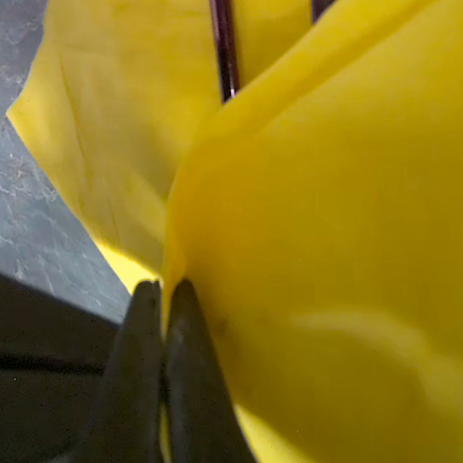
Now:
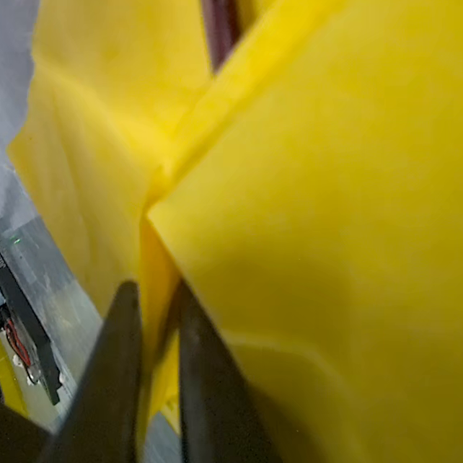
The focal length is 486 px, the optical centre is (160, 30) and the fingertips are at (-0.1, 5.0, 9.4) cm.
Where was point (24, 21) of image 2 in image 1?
[24, 15]
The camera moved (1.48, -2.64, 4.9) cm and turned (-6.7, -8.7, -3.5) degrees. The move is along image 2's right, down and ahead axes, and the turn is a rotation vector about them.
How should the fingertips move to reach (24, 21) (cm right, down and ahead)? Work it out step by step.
In image 1: (24, 15)
Lens distortion: small
With the camera's turn undone = (24, 15) rotated by (6.7, 8.7, 3.5) degrees = (103, -47)
Disparity in x = 103 - 24 = 79 px
Pixels from centre = 103 - 160 = -57 px
Depth = (focal length × move right - pixels from centre × move ahead) / disparity = (486 × 1.48 - (-57) × 4.9) / 79 = (719.28 - (-279.3)) / 79 = 998.58 / 79 = 12.6 cm
Right of the camera = (x - centre x) × depth / focal length = (24 - 160) × 12.6 / 486 = -3.5 cm
Down from the camera = (y - centre y) × depth / focal length = (21 - 30) × 12.6 / 486 = -0.2 cm
Offset = (right, down, depth) - fingertips = (-3.5, -0.2, 12.6) - (-0.1, 5.0, 9.4) = (-3.4, -5.2, 3.2) cm
Between the fingers? no
